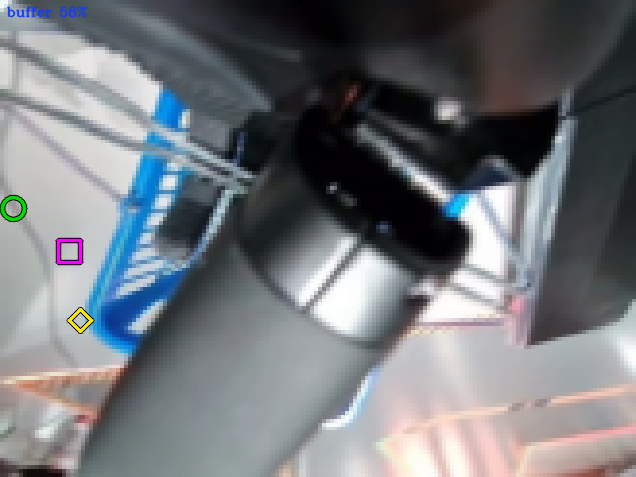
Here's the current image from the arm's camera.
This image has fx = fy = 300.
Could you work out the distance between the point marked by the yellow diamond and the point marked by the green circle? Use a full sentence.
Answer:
Measured point to point, the point marked by the yellow diamond and the point marked by the green circle are 41.3 centimeters apart.
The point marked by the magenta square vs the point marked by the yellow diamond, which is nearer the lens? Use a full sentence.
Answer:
For the point marked by the magenta square versus the point marked by the yellow diamond, closer to the camera is the point marked by the magenta square.
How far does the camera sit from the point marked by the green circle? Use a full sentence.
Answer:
Relative to the camera, the point marked by the green circle sits at a depth of 65.6 centimeters.
